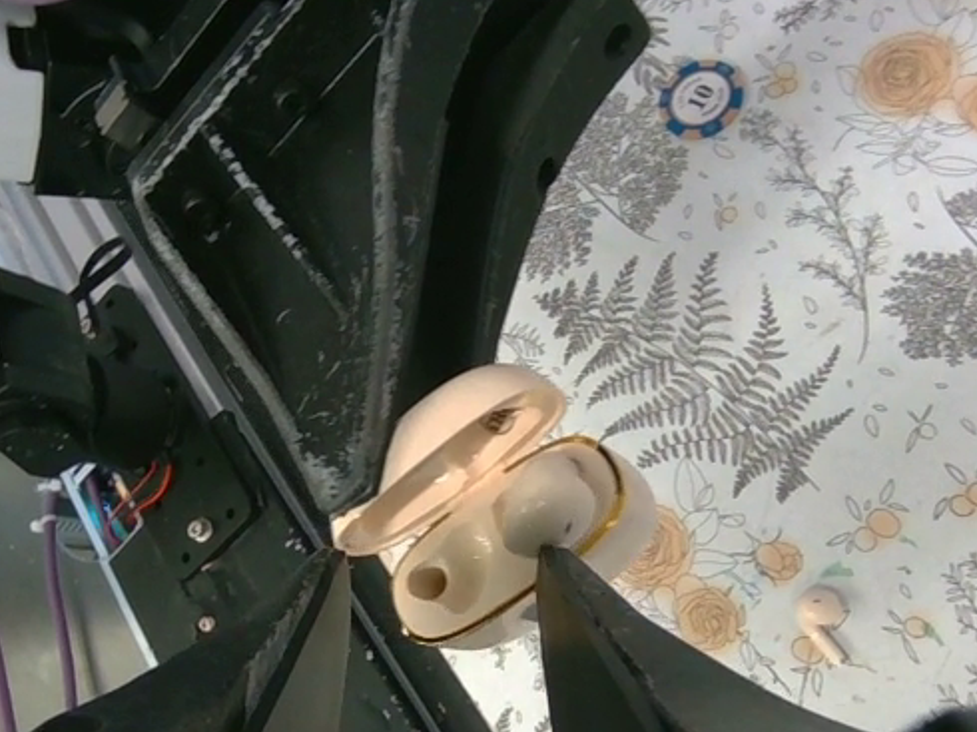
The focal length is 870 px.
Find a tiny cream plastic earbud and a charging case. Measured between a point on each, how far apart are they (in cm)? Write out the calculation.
Tiny cream plastic earbud: at (822, 609), depth: about 35.6 cm
Charging case: at (465, 453), depth: about 16.0 cm
Difference in the image plane: about 16.5 cm
Depth difference = 35.6 - 16.0 = 19.6 cm
Distance = sqrt(difference in the image plane^2 + depth difference^2) = sqrt(16.5^2 + 19.6^2) = 25.6 cm
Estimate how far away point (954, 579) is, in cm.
34.0
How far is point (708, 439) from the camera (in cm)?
39.1
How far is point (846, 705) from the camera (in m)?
0.35
